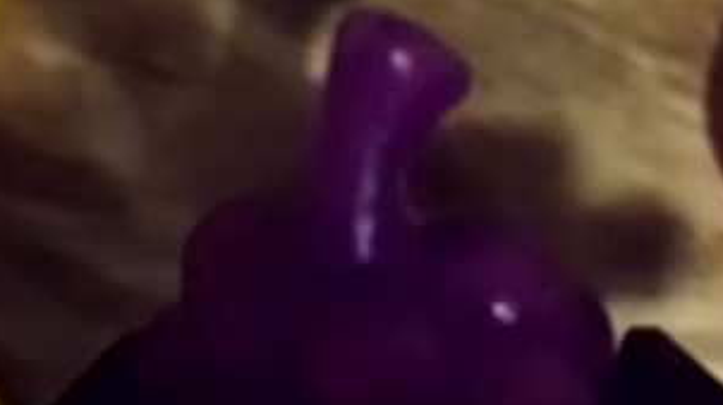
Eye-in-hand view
- Taking 300 mm as the threshold, is the spot at (x=575, y=252) beyond it from the camera?
- no
- Where along the depth axis is the spot at (x=231, y=29), counting from the camera? Measure in mm.
- Its depth is about 142 mm.
- Is the spot at (x=307, y=51) at less than 300 mm from the camera?
- yes
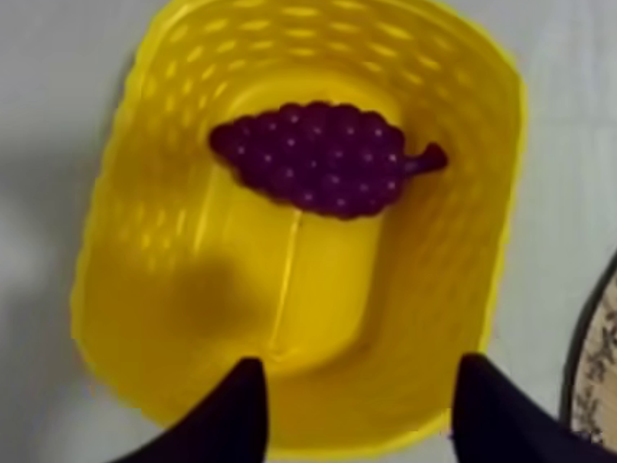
- Taking 600 mm as the threshold, is the spot at (x=591, y=101) beyond it from the camera?
- no
- Where along the depth axis is the spot at (x=610, y=104), counting from the camera? Measure in mm.
- Its depth is about 363 mm.
- Is the spot at (x=607, y=147) at less than 200 mm from the camera?
- no
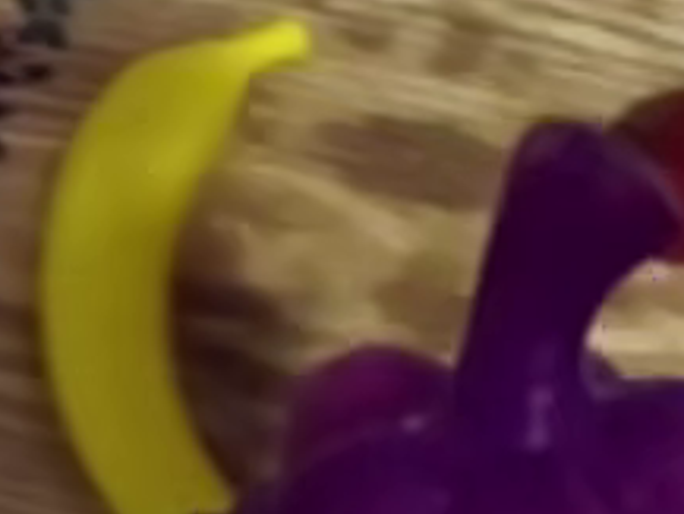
- Taking 200 mm as the threshold, is the spot at (x=405, y=184) beyond it from the camera?
- yes
- Where along the depth axis is the spot at (x=156, y=279), counting from the camera? Measure in mm.
- Its depth is about 313 mm.
- Is the spot at (x=77, y=294) at less than 580 mm from the camera?
- yes
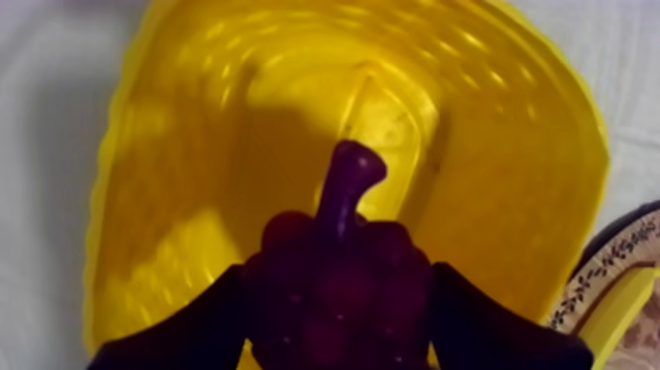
- Taking 340 mm as the threshold, is the spot at (x=66, y=222) beyond it from the camera?
- no
- Where along the depth axis is the spot at (x=389, y=252), counting from the camera? Measure in mm.
- Its depth is about 108 mm.
- Is the spot at (x=112, y=241) at less than 70 mm from the camera?
- no
